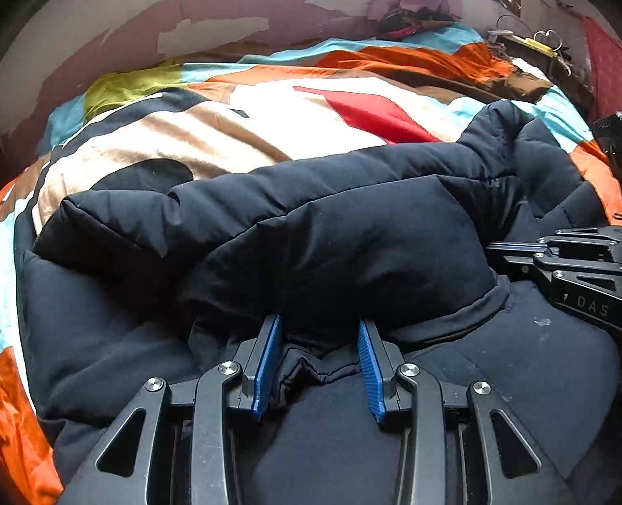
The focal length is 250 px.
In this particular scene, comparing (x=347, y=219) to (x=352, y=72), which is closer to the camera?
(x=347, y=219)

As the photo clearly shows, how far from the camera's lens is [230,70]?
40.9 centimetres

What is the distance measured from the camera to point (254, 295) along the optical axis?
0.356ft

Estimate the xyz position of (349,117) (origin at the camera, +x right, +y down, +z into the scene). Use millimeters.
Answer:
(41, -147, 241)

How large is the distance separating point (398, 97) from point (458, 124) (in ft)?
0.330

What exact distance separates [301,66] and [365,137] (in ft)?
1.265

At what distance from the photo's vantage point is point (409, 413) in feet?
0.192

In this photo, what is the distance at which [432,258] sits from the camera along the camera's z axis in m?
0.104

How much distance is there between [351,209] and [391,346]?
2.32 inches

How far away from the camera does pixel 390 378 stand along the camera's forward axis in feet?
0.230

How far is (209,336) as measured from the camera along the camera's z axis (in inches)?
4.36

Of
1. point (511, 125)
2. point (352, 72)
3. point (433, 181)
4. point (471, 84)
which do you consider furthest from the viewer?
point (471, 84)

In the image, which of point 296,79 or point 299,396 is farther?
point 296,79

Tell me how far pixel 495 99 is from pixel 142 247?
63.2cm

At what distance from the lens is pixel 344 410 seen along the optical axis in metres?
0.076

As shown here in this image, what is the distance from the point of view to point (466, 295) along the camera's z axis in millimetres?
101

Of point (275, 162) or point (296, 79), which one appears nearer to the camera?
point (275, 162)

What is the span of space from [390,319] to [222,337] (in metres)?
0.081

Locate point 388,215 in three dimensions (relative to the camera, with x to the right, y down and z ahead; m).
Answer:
(0.034, -0.016, 0.107)

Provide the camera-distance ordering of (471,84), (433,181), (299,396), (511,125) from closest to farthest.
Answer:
(299,396), (433,181), (511,125), (471,84)

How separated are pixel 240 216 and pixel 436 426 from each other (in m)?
0.106

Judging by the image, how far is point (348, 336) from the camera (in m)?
0.112

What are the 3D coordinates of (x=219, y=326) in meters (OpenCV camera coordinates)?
(-0.044, 0.035, 0.110)
